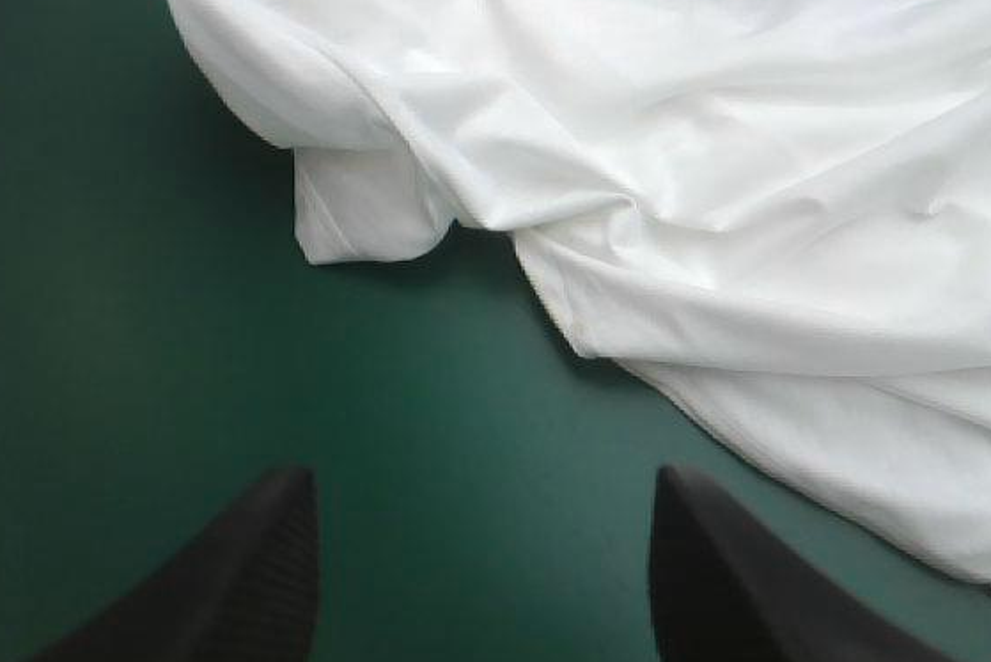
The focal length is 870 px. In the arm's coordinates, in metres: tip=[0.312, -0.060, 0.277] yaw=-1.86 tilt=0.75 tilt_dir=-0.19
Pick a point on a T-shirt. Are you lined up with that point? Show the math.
T-shirt: at (701, 199)
Going straight down, the gripper lands at: (542, 600)
Error right in the image ≈ 0.070 m
Error up in the image ≈ 0.144 m
Image right, in the arm's axes = (cos(yaw), sin(yaw)) = (cos(-1.86), sin(-1.86)) = (-0.285, -0.958)
Image up, in the arm's axes = (-sin(yaw), cos(yaw)) = (0.958, -0.285)
Move = error right × image right + error up × image up = 0.070 × (-0.285, -0.958) + 0.144 × (0.958, -0.285) = (0.118, -0.108) m
Goal = tip + move = (0.312, -0.060) + (0.118, -0.108) = (0.430, -0.168) m
Distance to move = √(0.118² + (-0.108)²) = 0.160 m
Lined up (within 0.02 m)? 0.160 ≥ 0.02, so no
